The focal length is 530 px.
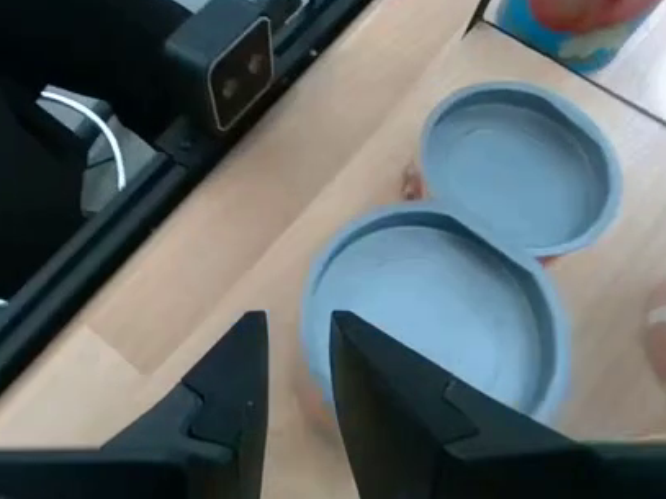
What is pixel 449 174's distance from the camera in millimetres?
181

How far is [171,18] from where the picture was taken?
543 millimetres

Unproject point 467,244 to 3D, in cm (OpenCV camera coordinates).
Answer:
(3.4, -0.1, 14.3)

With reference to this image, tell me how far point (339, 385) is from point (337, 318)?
13 mm

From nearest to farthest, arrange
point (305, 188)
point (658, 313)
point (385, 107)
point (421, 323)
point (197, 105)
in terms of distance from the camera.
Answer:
point (421, 323), point (658, 313), point (197, 105), point (305, 188), point (385, 107)

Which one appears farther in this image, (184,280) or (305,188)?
(305,188)

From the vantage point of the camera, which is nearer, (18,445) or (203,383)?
(203,383)

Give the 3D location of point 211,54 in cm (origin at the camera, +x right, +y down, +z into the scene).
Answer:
(-5.0, -8.0, 21.1)

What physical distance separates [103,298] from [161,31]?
40.7 centimetres

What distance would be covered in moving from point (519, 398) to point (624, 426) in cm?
7.8

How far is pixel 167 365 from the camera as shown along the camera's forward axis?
17.4 cm

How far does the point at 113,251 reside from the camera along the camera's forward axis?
0.232 meters

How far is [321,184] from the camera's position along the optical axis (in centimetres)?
26.4

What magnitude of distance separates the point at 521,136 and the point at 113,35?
46.7 centimetres

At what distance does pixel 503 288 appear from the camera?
139 mm

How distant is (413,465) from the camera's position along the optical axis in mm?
69

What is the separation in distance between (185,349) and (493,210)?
11.2 cm

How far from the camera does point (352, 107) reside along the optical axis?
0.283 metres

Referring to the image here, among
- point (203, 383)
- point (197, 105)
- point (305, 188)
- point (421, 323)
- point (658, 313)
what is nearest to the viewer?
point (203, 383)

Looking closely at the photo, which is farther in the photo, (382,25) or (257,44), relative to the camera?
(382,25)

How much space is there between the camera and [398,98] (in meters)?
0.287

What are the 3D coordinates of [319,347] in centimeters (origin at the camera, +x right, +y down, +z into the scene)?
(-0.4, 2.4, 12.9)

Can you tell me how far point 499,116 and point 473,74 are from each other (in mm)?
50
